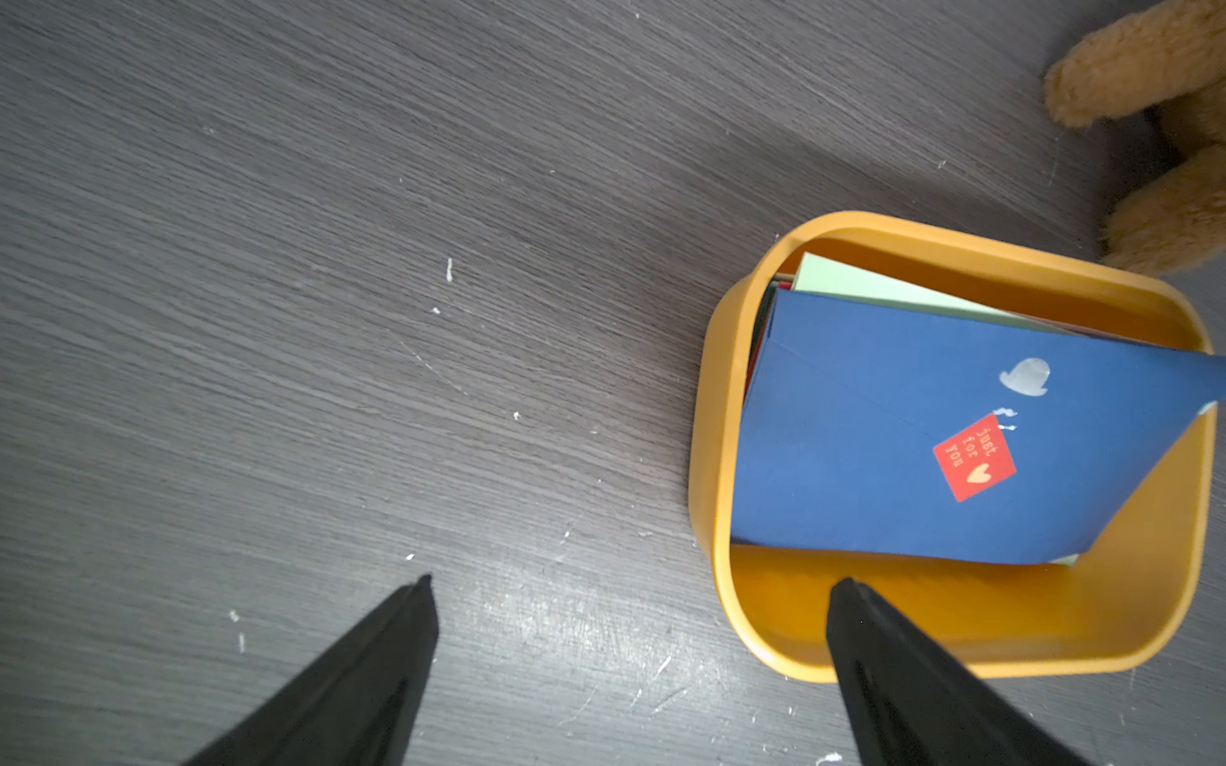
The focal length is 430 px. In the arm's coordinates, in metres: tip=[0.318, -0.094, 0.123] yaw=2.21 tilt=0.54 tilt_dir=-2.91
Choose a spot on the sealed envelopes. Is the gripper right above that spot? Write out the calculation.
Sealed envelopes: pixel (896, 450)
Spot straight below the gripper: (568, 491)
Offset right in the image ≈ 0.130 m
Offset up in the image ≈ 0.021 m
Image right, in the arm's axes = (cos(yaw), sin(yaw)) = (cos(2.21), sin(2.21)) = (-0.597, 0.803)
Image up, in the arm's axes = (-sin(yaw), cos(yaw)) = (-0.803, -0.597)
Move = offset right × image right + offset up × image up = 0.130 × (-0.597, 0.803) + 0.021 × (-0.803, -0.597) = (-0.094, 0.092) m
Target = tip + move = (0.318, -0.094) + (-0.094, 0.092) = (0.224, -0.002) m
Length of the move = √((-0.094)² + 0.092²) = 0.132 m
Lined up (within 0.02 m)? 0.132 ≥ 0.02, so no
